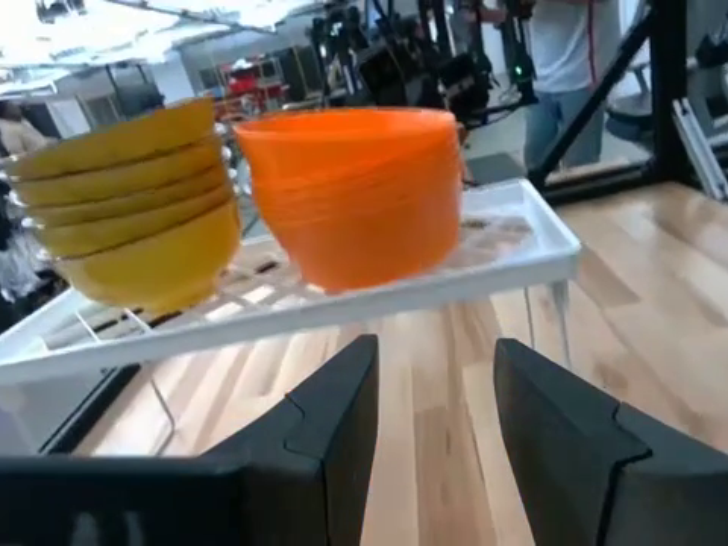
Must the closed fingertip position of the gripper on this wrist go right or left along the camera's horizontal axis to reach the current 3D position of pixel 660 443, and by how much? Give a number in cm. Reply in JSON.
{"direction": "right", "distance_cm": 2.0}

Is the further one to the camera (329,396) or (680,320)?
(680,320)

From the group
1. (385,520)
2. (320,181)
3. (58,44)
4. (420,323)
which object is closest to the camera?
(320,181)

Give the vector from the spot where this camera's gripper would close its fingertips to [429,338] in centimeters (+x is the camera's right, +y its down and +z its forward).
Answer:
(4.7, 4.5, 37.5)

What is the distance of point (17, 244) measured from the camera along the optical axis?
415.1 centimetres

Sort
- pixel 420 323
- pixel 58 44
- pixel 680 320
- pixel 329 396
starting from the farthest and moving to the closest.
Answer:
pixel 58 44, pixel 420 323, pixel 680 320, pixel 329 396

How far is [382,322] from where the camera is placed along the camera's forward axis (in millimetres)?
538

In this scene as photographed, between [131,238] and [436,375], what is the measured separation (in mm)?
266

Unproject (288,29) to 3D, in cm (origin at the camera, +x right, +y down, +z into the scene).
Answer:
(-62.3, -204.7, 419.0)

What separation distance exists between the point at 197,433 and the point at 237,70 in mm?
4362

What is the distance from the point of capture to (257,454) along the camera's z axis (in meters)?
0.058

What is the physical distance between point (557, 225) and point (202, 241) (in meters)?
0.197

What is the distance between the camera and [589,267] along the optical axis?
20.68 inches

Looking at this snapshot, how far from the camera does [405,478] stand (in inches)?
12.96

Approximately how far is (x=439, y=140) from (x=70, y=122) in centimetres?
476.0

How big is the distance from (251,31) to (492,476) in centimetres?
453.3

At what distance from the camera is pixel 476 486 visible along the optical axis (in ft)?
1.007

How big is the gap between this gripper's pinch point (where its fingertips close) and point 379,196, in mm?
136

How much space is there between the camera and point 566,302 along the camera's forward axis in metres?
0.243

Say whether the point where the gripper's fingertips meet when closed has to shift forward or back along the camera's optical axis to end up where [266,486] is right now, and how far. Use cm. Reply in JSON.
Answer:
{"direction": "back", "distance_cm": 7.1}

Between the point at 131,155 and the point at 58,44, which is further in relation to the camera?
the point at 58,44

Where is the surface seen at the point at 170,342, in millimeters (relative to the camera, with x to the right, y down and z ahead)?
(-101, 36, 266)

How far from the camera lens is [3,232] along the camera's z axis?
4.108m

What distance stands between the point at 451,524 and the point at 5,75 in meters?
5.036

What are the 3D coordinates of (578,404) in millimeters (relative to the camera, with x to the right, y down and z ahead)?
(33, 20, 72)

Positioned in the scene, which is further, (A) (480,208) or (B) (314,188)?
(A) (480,208)

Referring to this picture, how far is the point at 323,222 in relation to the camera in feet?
0.789
